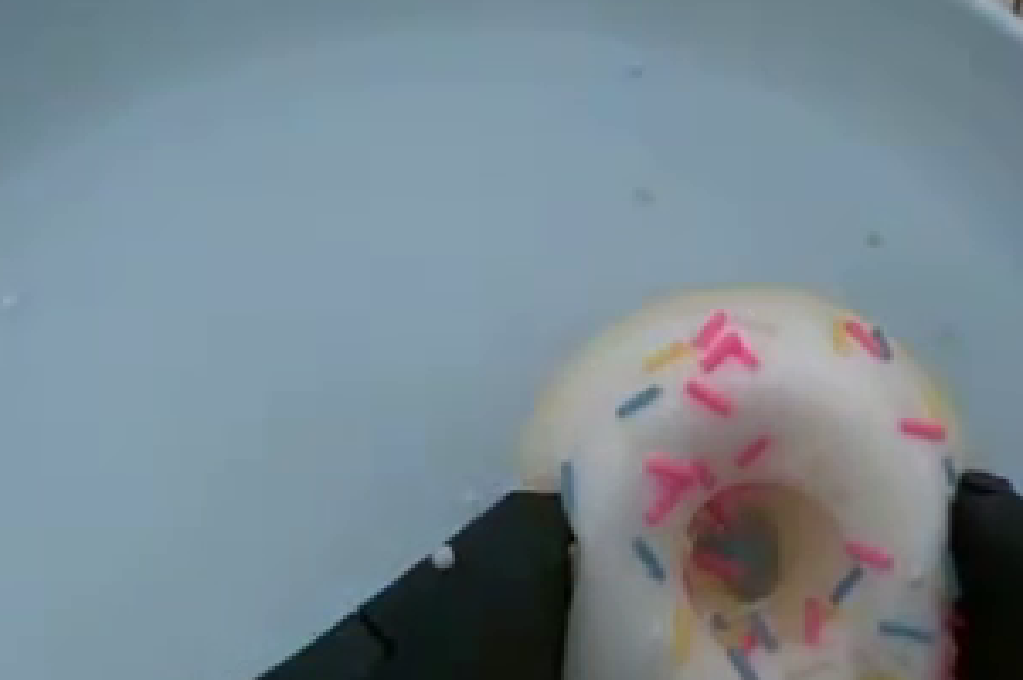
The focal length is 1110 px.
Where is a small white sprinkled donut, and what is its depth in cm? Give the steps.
Location: (746, 436)
Endpoints: (577, 592), (946, 533)
Apparent size = sqrt((946 - 577)**2 + (592 - 533)**2) = 374 px
Physical size ~ 3.2 cm
Distance = focal length * physical size / apparent size = 1110 * 3.2 / 374 = 9.5 cm
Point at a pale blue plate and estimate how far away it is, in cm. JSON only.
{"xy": [73, 321], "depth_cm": 12.3}
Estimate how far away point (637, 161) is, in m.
0.122
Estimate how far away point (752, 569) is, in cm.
9.8
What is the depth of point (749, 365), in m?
0.096
